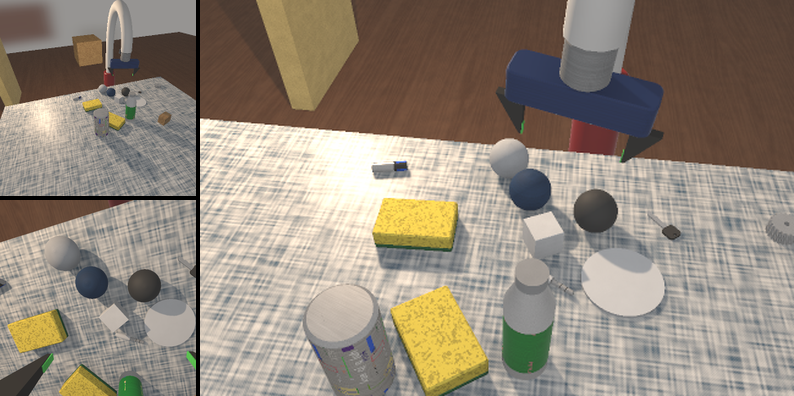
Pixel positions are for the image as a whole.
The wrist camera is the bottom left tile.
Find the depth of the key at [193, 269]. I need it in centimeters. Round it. 22 centimeters
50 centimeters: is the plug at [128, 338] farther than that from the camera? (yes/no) no
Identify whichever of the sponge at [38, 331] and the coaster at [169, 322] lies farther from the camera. the sponge
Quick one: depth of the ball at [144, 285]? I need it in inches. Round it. 8 inches
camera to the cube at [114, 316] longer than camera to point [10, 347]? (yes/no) no
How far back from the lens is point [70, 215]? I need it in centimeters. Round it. 106 centimeters
